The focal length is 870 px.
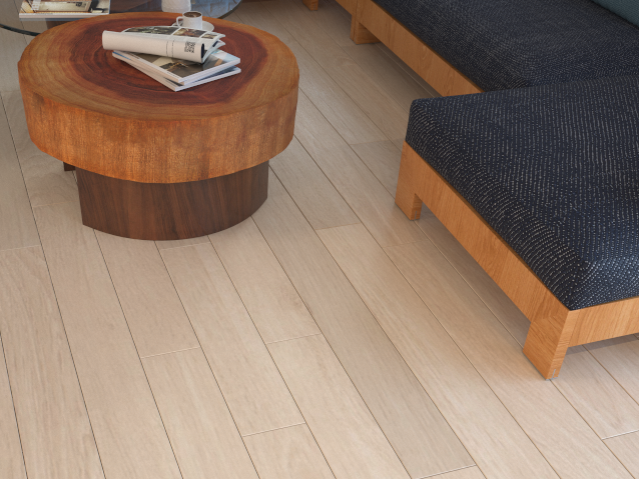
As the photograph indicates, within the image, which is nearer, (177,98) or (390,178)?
(177,98)

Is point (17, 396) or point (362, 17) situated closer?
point (17, 396)

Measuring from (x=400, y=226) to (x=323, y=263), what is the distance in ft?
1.19

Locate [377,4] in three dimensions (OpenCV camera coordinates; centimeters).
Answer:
(25, -103, 418)

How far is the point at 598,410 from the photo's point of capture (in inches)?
91.5

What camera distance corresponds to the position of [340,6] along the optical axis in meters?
4.88

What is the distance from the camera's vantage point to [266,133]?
2.80 meters

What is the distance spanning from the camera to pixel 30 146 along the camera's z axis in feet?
11.1

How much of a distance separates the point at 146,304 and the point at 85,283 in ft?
0.72

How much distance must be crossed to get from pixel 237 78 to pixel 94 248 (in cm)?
70

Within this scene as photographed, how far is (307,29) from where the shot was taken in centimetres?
457

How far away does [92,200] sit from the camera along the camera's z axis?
2858 mm

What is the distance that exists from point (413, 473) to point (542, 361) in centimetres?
56

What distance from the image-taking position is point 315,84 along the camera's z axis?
13.2ft

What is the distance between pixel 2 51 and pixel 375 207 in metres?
2.04

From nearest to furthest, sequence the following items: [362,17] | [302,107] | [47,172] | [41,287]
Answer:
1. [41,287]
2. [47,172]
3. [302,107]
4. [362,17]

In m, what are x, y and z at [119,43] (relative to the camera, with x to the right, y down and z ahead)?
(-0.62, -0.60, 2.83)

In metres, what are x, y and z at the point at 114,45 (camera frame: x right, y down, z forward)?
(-0.64, -0.59, 2.84)

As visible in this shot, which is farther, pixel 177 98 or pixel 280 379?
pixel 177 98

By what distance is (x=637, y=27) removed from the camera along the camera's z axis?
3512 millimetres

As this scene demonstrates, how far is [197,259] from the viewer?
2.81 metres

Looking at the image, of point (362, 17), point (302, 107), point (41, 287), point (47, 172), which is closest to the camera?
point (41, 287)

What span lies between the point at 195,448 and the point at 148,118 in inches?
39.7
